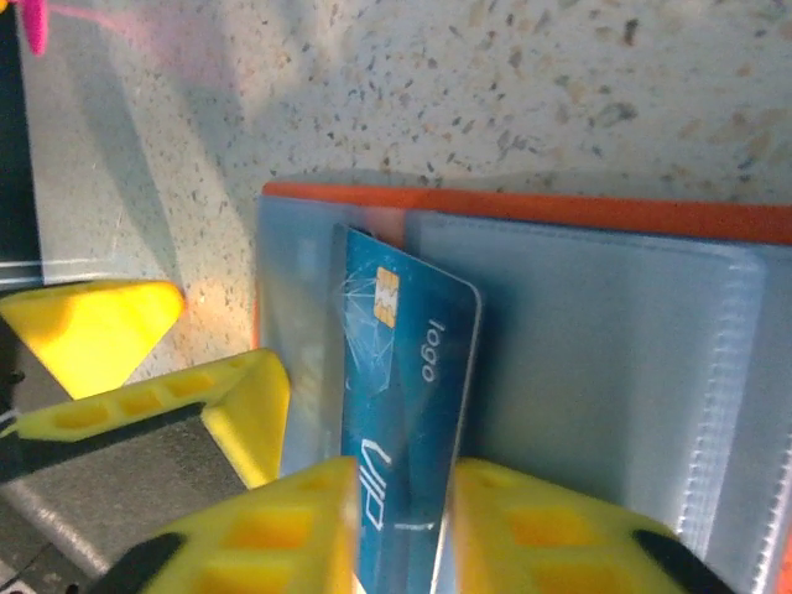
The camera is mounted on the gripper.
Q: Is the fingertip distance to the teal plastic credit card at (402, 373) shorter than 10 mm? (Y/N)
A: N
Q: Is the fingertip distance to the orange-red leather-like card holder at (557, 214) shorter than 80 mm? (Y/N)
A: Y
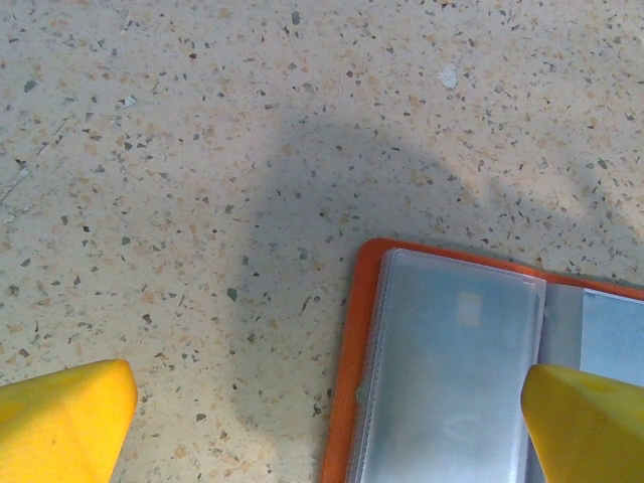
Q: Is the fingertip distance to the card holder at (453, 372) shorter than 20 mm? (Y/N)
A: N
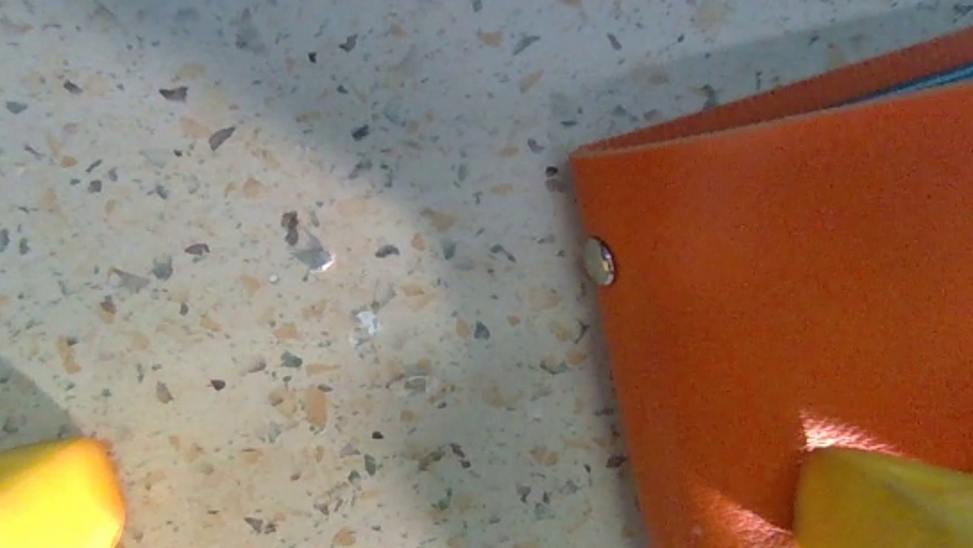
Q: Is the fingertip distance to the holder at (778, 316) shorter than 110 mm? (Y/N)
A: Y
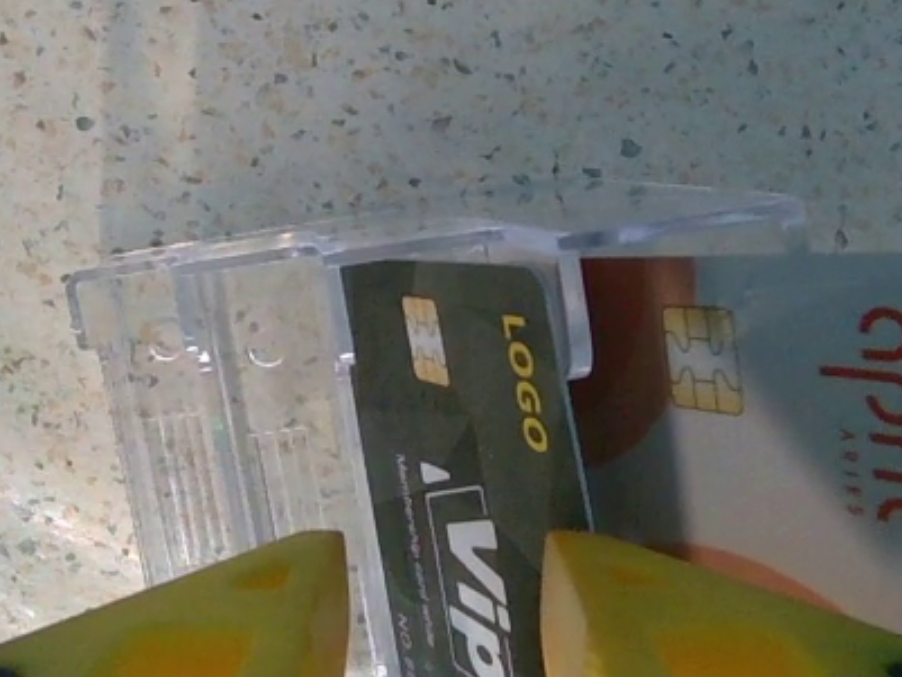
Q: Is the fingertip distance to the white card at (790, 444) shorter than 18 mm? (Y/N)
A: N
